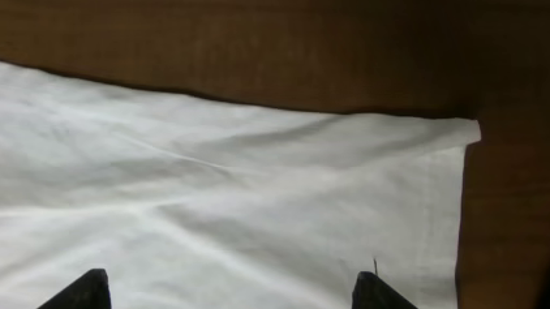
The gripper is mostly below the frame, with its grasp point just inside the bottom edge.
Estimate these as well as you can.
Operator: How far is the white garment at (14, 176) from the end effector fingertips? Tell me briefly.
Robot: About 0.243 m from the white garment.
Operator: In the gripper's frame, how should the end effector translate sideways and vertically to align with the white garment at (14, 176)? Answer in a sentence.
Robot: Shift 0.149 m to the left and 0.065 m down.
